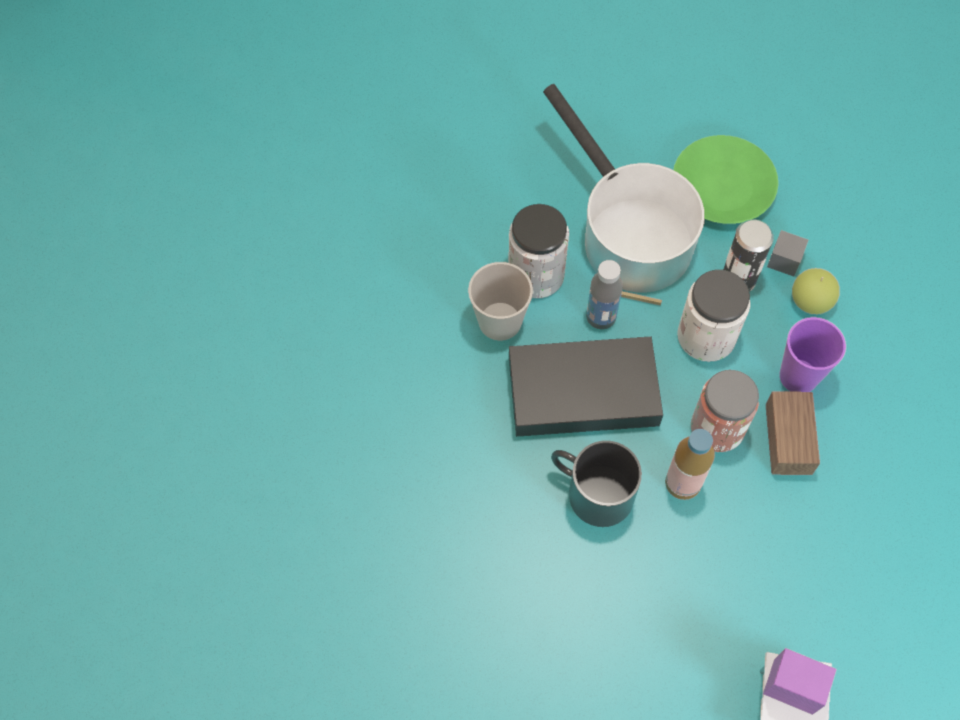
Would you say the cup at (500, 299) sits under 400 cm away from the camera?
yes
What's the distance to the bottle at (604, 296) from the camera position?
~174 cm
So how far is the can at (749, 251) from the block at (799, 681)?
~60 cm
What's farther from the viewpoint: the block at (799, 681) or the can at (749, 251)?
the can
